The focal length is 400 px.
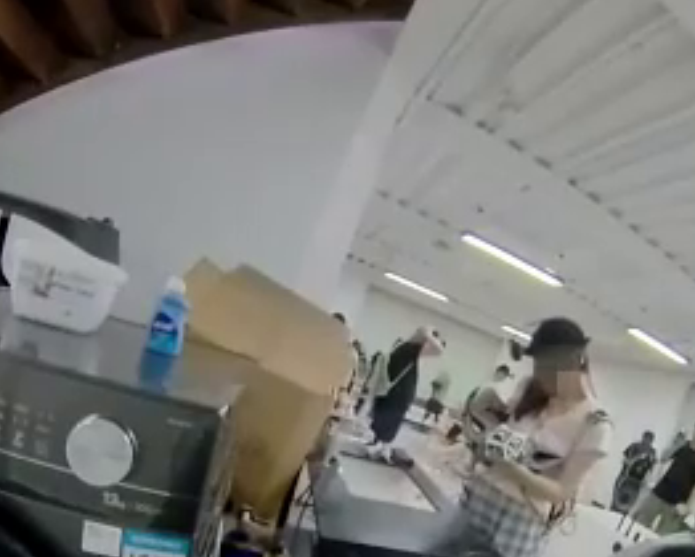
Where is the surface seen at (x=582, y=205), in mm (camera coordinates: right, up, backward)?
(1781, 659, -2918)

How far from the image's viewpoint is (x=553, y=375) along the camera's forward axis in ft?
3.907

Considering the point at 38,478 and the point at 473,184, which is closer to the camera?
the point at 38,478

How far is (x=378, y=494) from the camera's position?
3.437 ft

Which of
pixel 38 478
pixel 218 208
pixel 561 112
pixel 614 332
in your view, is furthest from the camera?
pixel 614 332

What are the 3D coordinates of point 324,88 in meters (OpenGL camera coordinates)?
(-0.115, 0.900, -1.952)

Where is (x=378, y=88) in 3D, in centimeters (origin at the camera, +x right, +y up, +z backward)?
(13.0, 92.6, -198.9)

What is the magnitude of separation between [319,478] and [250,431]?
0.802ft

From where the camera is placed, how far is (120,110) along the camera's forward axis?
1731 millimetres

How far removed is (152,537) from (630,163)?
9.692ft

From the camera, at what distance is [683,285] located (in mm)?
3073

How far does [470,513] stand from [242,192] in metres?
1.617

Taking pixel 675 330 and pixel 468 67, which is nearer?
pixel 468 67

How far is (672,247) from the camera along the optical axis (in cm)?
280.2

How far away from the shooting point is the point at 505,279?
4.795 meters

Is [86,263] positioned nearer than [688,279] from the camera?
Yes

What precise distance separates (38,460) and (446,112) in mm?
2893

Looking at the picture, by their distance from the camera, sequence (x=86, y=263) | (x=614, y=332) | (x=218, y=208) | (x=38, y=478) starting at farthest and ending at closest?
(x=614, y=332) → (x=218, y=208) → (x=86, y=263) → (x=38, y=478)

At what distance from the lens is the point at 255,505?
42.50 inches

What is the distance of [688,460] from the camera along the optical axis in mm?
2980

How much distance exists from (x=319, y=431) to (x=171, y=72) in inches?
66.31

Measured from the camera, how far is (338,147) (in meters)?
1.952

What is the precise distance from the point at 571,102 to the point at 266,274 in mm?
1890
